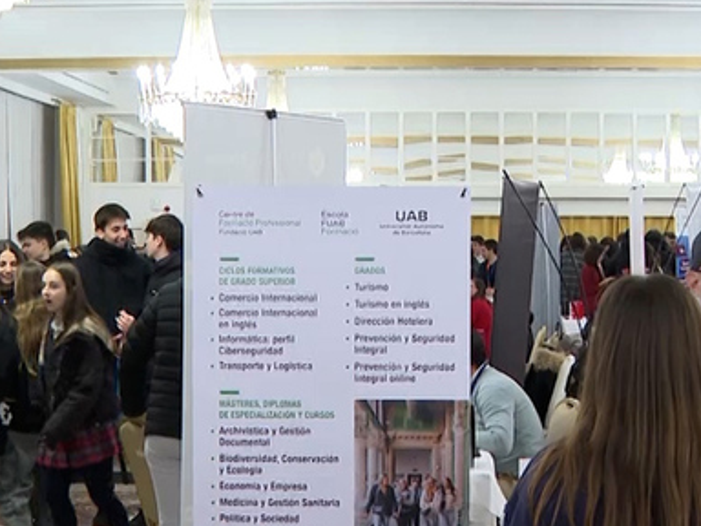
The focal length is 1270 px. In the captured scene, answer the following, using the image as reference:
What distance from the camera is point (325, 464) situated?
3464 millimetres

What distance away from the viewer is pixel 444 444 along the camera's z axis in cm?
341

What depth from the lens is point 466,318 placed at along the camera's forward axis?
3.36m

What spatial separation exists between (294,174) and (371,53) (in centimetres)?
981

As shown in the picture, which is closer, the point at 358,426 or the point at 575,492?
the point at 575,492

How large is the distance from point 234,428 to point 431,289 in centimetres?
66

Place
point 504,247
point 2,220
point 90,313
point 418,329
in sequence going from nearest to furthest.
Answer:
1. point 418,329
2. point 504,247
3. point 90,313
4. point 2,220

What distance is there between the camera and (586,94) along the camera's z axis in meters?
17.8

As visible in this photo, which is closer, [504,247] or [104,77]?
[504,247]

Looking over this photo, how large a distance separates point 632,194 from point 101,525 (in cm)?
402

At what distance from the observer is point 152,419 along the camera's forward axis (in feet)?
15.7

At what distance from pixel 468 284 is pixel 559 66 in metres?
11.0

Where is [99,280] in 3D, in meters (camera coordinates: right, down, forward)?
(-1.30, 0.10, 6.74)

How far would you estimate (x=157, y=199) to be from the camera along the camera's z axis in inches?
725

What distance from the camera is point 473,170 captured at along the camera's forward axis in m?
17.8

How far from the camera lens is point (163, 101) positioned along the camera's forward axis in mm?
10080

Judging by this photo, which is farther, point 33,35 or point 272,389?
point 33,35

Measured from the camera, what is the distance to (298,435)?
136 inches

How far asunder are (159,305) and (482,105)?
1356 cm

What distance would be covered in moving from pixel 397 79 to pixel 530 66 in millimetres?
4291

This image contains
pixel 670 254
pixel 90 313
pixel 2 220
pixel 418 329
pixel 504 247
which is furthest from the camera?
pixel 2 220

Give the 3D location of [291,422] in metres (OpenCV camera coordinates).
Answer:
(-0.16, 0.44, 3.46)

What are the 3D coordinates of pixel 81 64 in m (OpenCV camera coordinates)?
(-2.85, -2.10, 13.88)
